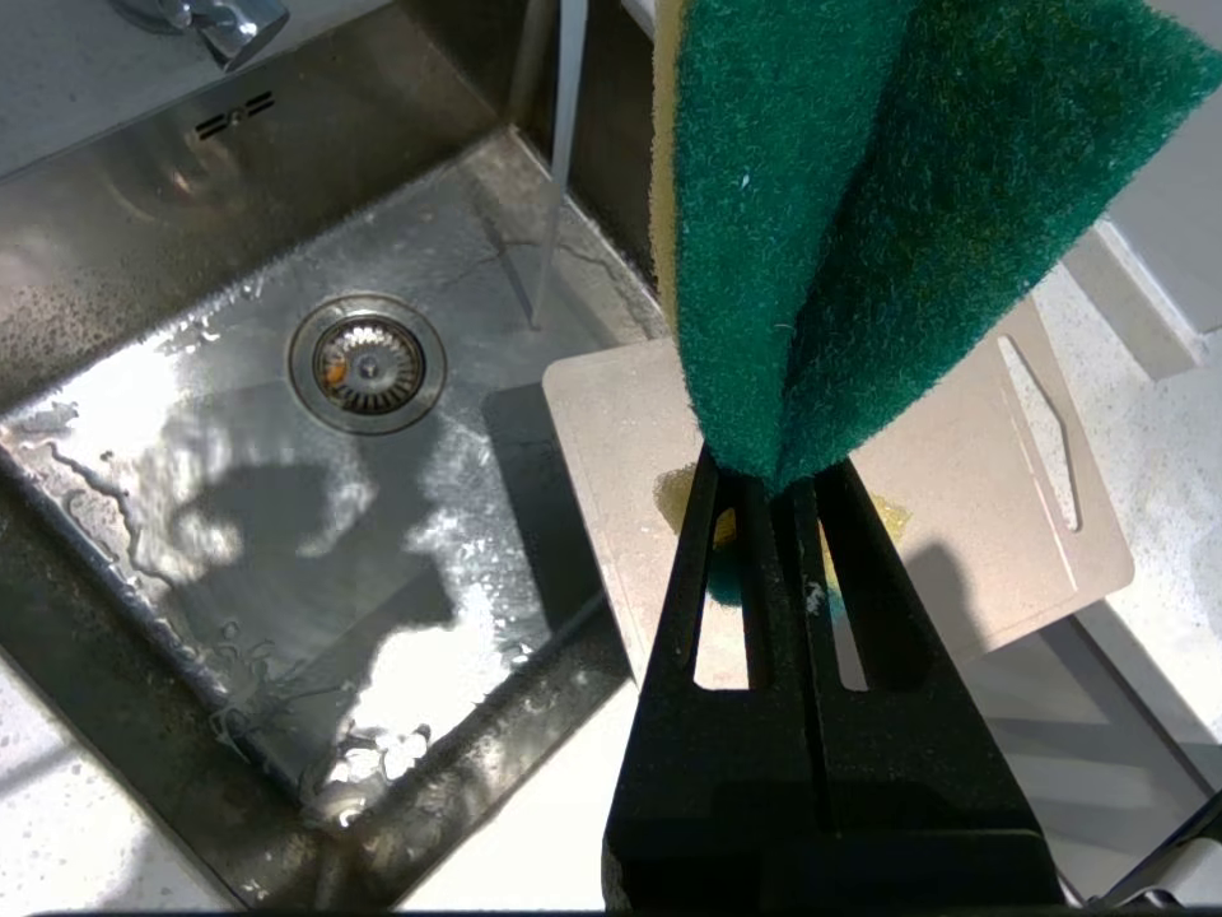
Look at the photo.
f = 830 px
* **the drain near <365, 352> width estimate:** 11 cm
